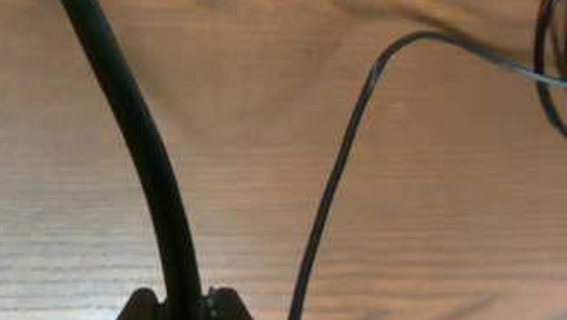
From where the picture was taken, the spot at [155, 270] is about 303 millimeters away.
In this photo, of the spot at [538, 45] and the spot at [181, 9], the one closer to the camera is the spot at [181, 9].
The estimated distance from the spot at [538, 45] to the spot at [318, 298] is 219 millimeters.
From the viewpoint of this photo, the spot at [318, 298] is 347 millimeters away.
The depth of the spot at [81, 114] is 275 millimeters.
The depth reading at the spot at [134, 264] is 297 millimeters.
